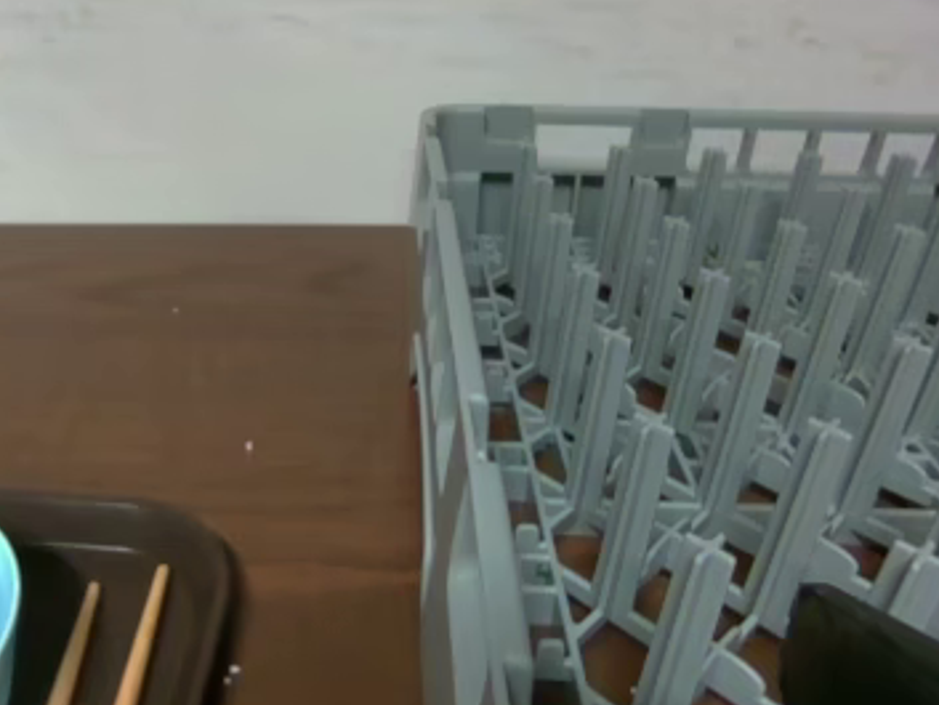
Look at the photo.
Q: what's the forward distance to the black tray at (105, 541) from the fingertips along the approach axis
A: 20.4 centimeters
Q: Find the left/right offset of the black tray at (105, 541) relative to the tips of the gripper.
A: left 9.5 centimeters
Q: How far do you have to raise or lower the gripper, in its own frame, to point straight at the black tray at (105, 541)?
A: down 13.8 centimeters
